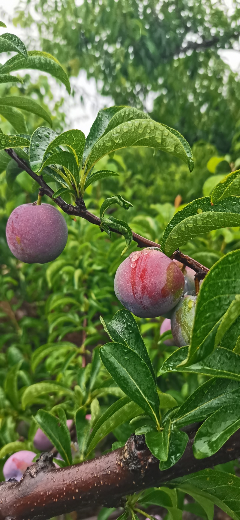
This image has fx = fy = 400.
Q1. I'm about to grab the unripe plum near (x=148, y=283). How wide is it? Report lengths in millimeters. A rough figure will do. Answer in JSON.
A1. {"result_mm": 43}

Q2. what depth is the drooping branch near (x=95, y=220) at
Report lengths in millimeters. A rough figure will do. Answer in JSON.
A2. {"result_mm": 255}

